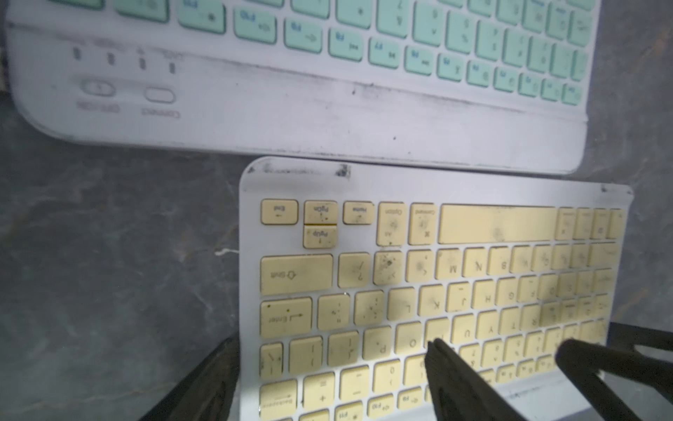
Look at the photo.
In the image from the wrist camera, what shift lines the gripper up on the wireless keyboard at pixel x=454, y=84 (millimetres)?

55 mm to the right, 89 mm up

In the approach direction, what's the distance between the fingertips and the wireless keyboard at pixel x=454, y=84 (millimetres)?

approx. 58 mm

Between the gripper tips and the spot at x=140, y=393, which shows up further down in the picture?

the spot at x=140, y=393

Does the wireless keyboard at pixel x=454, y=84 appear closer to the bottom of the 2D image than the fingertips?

no

